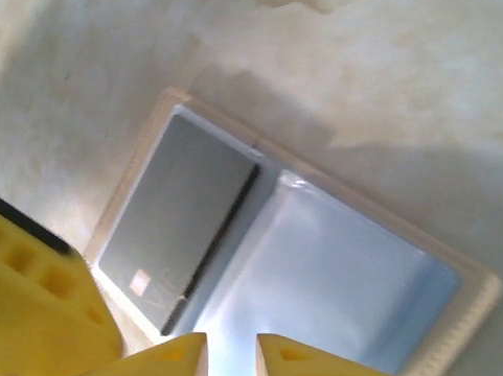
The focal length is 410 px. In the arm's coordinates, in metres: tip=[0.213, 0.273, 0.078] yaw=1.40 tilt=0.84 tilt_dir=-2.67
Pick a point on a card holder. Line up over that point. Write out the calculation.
Card holder: pixel (314, 289)
Where the gripper would land: (328, 326)
Gap right in the picture ≈ -0.004 m
Gap up in the picture ≈ 0.012 m
Picture right, in the arm's axes = (cos(yaw), sin(yaw)) = (cos(1.40), sin(1.40)) = (0.170, 0.985)
Picture up, in the arm's axes = (-sin(yaw), cos(yaw)) = (-0.985, 0.170)
Move = gap right · picture right + gap up · picture up = -0.004 · (0.170, 0.985) + 0.012 · (-0.985, 0.170) = (-0.013, -0.002) m
New position = tip + move = (0.213, 0.273) + (-0.013, -0.002) = (0.200, 0.271) m
Length of the move = √((-0.013)² + (-0.002)²) = 0.013 m
Lined up before moving (within 0.02 m)? 0.013 < 0.02, so yes
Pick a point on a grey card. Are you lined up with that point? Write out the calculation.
Grey card: pixel (173, 215)
Where the gripper would land: (328, 326)
Gap right in the picture ≈ -0.075 m
Gap up in the picture ≈ 0.046 m
Picture right, in the arm's axes = (cos(yaw), sin(yaw)) = (cos(1.40), sin(1.40)) = (0.170, 0.985)
Picture up, in the arm's axes = (-sin(yaw), cos(yaw)) = (-0.985, 0.170)
Move = gap right · picture right + gap up · picture up = -0.075 · (0.170, 0.985) + 0.046 · (-0.985, 0.170) = (-0.058, -0.066) m
New position = tip + move = (0.213, 0.273) + (-0.058, -0.066) = (0.155, 0.207) m
Length of the move = √((-0.058)² + (-0.066)²) = 0.088 m
Lined up (within 0.02 m)? 0.088 ≥ 0.02, so no
